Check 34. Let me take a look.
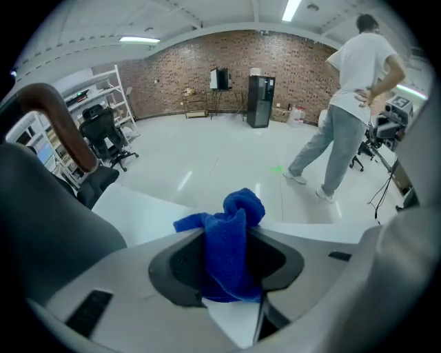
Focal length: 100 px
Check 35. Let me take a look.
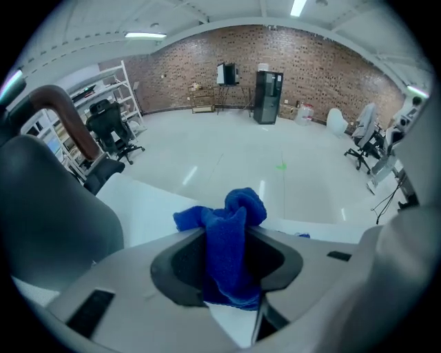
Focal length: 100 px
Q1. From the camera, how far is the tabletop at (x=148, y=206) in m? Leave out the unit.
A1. 0.14

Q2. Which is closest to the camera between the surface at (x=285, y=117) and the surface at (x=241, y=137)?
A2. surface at (x=241, y=137)

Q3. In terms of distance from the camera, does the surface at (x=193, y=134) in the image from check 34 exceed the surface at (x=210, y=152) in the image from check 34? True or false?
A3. True.

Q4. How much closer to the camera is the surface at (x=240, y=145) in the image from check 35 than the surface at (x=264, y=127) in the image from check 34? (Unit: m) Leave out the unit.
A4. 0.63

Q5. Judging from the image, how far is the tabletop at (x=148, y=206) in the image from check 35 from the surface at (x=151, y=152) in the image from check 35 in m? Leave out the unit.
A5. 1.95

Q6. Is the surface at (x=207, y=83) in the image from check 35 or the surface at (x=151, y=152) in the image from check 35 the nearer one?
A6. surface at (x=151, y=152) in the image from check 35

